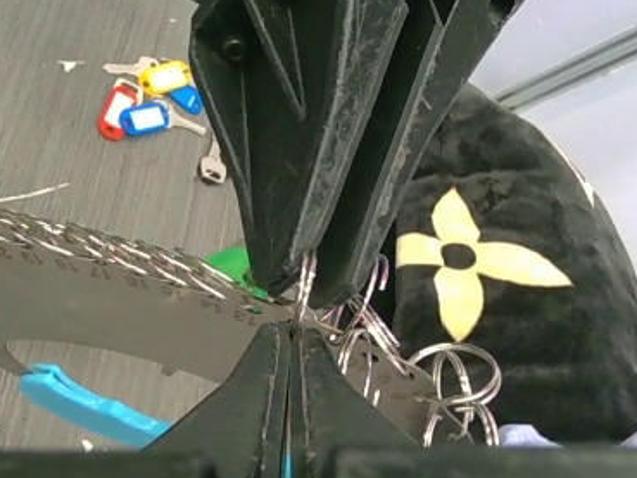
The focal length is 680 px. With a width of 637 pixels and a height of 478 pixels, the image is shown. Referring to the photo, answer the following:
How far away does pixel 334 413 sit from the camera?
0.093 m

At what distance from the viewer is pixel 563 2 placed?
0.884 metres

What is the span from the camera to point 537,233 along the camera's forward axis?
0.554 m

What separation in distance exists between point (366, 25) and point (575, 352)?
1.376 feet

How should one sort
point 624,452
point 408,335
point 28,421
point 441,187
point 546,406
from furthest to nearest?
point 441,187 > point 408,335 > point 546,406 > point 28,421 > point 624,452

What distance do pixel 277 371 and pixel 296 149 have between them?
6.0 cm

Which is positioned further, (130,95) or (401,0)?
(130,95)

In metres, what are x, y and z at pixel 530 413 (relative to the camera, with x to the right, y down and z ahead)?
(0.149, 0.123, 0.476)

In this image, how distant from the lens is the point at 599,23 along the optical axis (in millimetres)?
907

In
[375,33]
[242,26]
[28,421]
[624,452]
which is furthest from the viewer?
[28,421]

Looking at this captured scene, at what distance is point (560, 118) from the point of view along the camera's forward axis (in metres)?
0.975

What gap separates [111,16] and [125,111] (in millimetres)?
88

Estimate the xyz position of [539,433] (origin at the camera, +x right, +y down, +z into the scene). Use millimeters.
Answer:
(153, 136, 469)

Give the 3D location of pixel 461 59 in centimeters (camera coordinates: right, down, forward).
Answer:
(3.3, -4.1, 15.8)

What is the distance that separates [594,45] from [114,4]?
0.670 metres

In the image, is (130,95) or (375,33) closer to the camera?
(375,33)

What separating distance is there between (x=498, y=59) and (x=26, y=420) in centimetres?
80.7

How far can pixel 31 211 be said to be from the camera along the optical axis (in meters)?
0.455

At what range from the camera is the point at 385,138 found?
15.1 centimetres

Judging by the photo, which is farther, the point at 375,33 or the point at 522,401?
the point at 522,401

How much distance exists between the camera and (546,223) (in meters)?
0.561

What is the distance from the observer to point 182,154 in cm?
56.2

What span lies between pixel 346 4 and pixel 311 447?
0.097m
